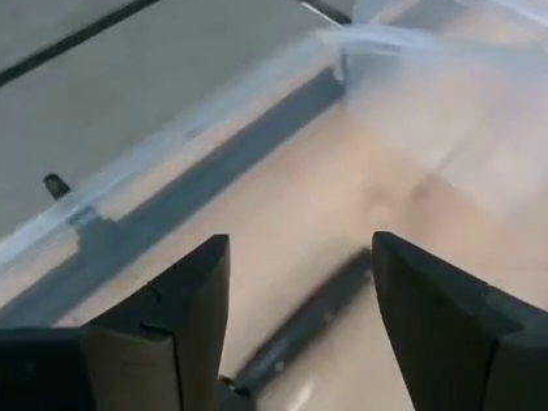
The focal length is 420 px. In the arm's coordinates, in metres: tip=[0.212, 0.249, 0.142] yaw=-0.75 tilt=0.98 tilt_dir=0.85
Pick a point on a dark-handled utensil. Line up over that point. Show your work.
Dark-handled utensil: at (298, 325)
Going straight down, the gripper lands at: (299, 378)
Offset right in the picture ≈ 0.000 m
Offset up in the picture ≈ 0.029 m
Picture right, in the arm's axes = (cos(yaw), sin(yaw)) = (cos(-0.75), sin(-0.75)) = (0.732, -0.682)
Picture up, in the arm's axes = (-sin(yaw), cos(yaw)) = (0.682, 0.732)
Move = offset right × picture right + offset up × picture up = 0.000 × (0.732, -0.682) + 0.029 × (0.682, 0.732) = (0.020, 0.021) m
Target = tip + move = (0.212, 0.249) + (0.020, 0.021) = (0.232, 0.270) m
Distance to move = √(0.020² + 0.021²) = 0.029 m
Lined up before moving (within 0.02 m)? 0.029 ≥ 0.02, so no
